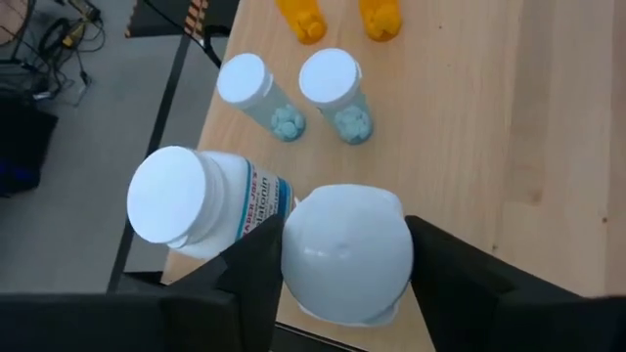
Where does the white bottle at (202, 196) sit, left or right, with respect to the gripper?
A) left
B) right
A
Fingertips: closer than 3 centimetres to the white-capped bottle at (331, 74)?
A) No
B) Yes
A
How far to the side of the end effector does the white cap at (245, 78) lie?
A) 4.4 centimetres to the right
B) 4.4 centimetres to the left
B
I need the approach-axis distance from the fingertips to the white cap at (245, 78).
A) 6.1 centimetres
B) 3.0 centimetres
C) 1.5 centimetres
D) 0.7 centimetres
A
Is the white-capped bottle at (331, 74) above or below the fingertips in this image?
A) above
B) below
A
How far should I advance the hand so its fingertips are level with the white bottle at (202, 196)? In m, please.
0.011 metres.
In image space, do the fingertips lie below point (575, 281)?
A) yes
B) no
B
